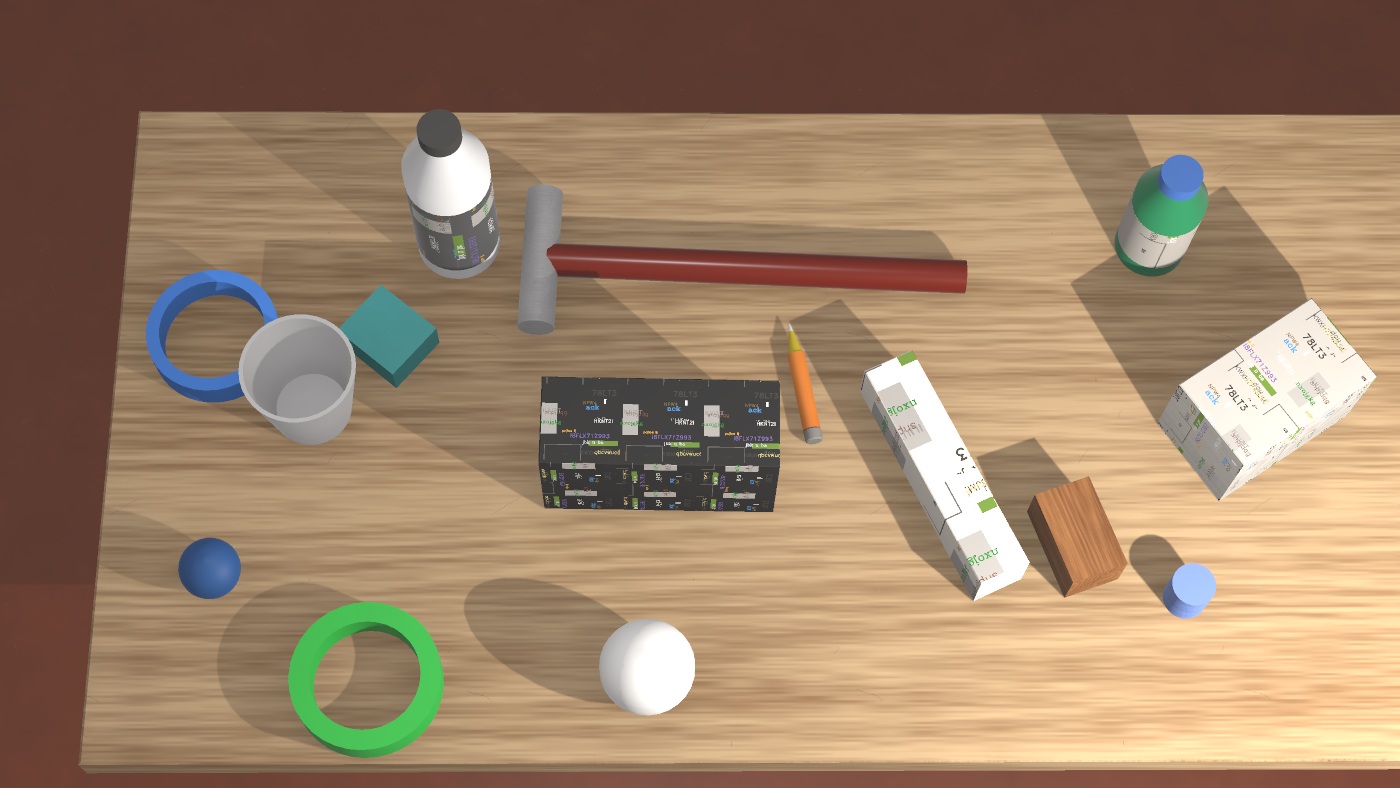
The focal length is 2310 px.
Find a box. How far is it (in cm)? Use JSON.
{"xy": [659, 444], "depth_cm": 157.1}
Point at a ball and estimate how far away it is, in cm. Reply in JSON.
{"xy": [647, 667], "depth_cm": 154.6}
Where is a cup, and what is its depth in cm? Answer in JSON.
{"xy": [300, 377], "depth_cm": 168.3}
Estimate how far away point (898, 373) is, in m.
1.653
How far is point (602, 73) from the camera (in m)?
2.490
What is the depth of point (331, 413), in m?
1.604
